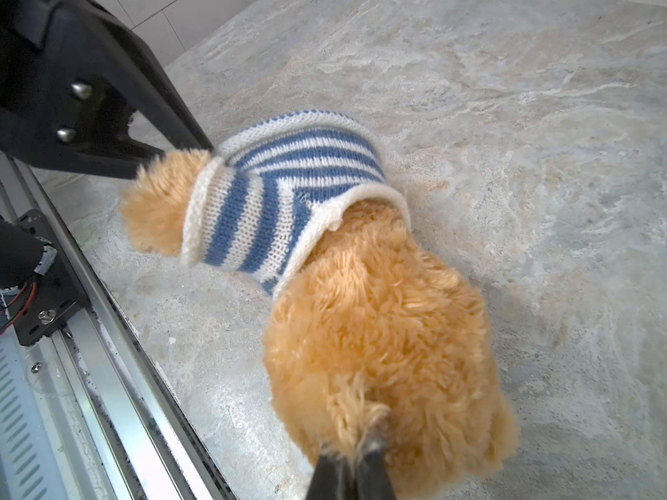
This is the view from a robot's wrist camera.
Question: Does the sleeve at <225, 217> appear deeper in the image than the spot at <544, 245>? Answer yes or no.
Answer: No

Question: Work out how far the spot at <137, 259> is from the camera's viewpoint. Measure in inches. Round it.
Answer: From the viewpoint of this photo, the spot at <137, 259> is 13 in away.

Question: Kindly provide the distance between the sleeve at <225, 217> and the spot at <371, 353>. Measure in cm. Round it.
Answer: In the real scene, the sleeve at <225, 217> and the spot at <371, 353> are separated by 9 cm, point to point.

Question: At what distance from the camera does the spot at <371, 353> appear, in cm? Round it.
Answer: The spot at <371, 353> has a depth from the camera of 9 cm.

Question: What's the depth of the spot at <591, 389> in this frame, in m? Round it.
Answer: From the lens, the spot at <591, 389> is about 0.19 m away.

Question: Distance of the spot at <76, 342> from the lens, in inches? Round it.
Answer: The estimated depth of the spot at <76, 342> from the camera is 12 in.

